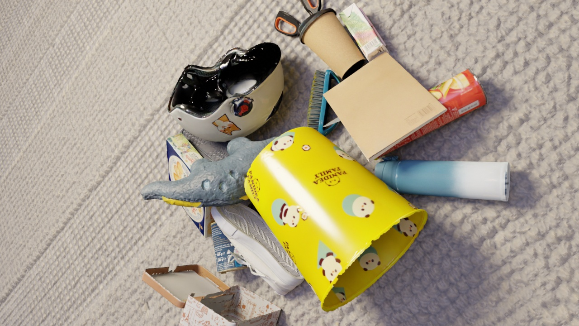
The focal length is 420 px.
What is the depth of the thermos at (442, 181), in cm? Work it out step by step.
Opposite edges: (374, 173), (510, 179)
Real size across the line of sight ≈ 23.6 cm
Size in the image = √((510 − 374)² + (179 − 173)²) = 136 px
Distance = focal length × real size / size in the image = 420 × 23.6 / 136 = 72.9 cm
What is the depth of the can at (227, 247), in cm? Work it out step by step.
Opposite edges: (214, 222), (222, 273)
Real size across the line of sight ≈ 11.5 cm
Size in the image = √((222 − 214)² + (273 − 222)²) = 52 px
Distance = focal length × real size / size in the image = 420 × 11.5 / 52 = 92.9 cm
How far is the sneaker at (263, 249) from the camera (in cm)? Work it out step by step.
Opposite edges: (227, 205), (289, 291)
Real size across the line of sight ≈ 22.3 cm
Size in the image = √((289 − 227)² + (291 − 205)²) = 106 px
Distance = focal length × real size / size in the image = 420 × 22.3 / 106 = 88.4 cm
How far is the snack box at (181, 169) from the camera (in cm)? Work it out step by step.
Opposite edges: (182, 133), (197, 228)
Real size across the line of sight ≈ 22.4 cm
Size in the image = √((197 − 182)² + (228 − 133)²) = 96 px
Distance = focal length × real size / size in the image = 420 × 22.4 / 96 = 98.0 cm
